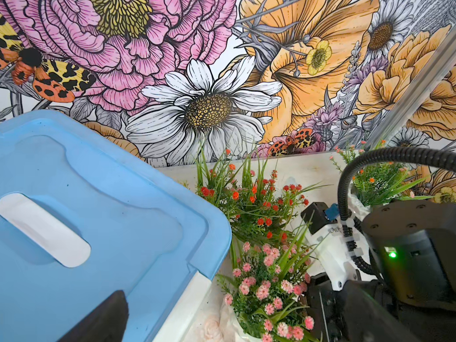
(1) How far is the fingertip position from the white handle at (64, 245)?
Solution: 20.3 centimetres from the fingertips.
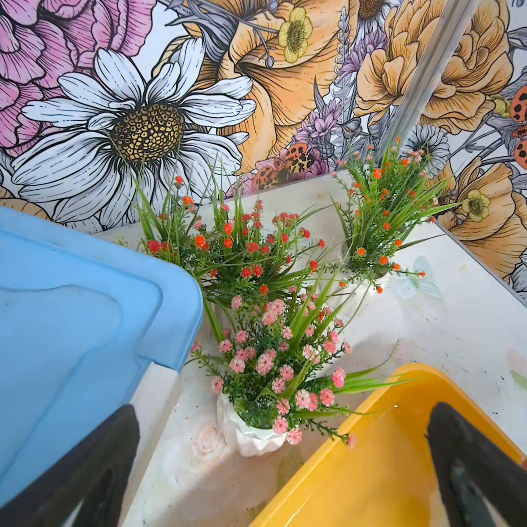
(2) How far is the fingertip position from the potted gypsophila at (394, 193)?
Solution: 41.0 centimetres from the fingertips.
